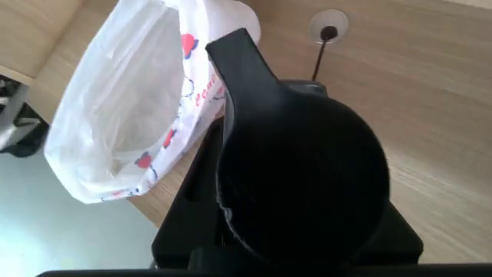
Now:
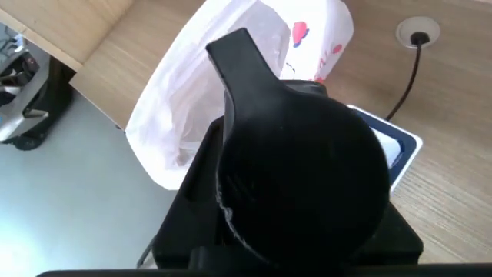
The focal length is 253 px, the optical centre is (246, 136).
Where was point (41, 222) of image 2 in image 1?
[43, 224]
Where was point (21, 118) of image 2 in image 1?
[12, 128]
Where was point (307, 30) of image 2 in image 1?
[196, 41]
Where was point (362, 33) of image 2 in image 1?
[277, 30]
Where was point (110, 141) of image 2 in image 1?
hidden
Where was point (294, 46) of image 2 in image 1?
[186, 58]
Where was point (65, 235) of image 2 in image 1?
[65, 235]
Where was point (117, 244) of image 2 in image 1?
[112, 240]
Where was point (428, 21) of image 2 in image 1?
[338, 14]
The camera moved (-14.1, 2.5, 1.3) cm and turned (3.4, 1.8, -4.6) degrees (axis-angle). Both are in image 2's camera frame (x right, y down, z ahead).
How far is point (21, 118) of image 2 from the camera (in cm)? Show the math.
Match in image 1: (12, 128)
Lens distortion: small
Without the rotation = (12, 128) rotated by (-3.4, -1.8, 4.6) degrees = (-2, 123)
Shift in x = -2 − 21 = -23 px
Pixels from centre = -2 − 246 = -248 px
Depth = (focal length × move right − pixels from centre × move ahead) ÷ shift = (253 × (-14.1) − (-248) × 1.3) ÷ (-23) = (-3567.3 − (-322.4)) ÷ (-23) = -3244.9 ÷ (-23) = 141.1 cm
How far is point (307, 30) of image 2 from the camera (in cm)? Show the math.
Match in image 1: (196, 41)
Lens distortion: small
Without the rotation = (196, 41) rotated by (-3.4, -1.8, 4.6) degrees = (196, 53)
Shift in x = 196 − 307 = -111 px
Pixels from centre = 196 − 246 = -50 px
Depth = (focal length × move right − pixels from centre × move ahead) ÷ shift = (253 × (-14.1) − (-50) × 1.3) ÷ (-111) = (-3567.3 − (-65)) ÷ (-111) = -3502.3 ÷ (-111) = 31.6 cm
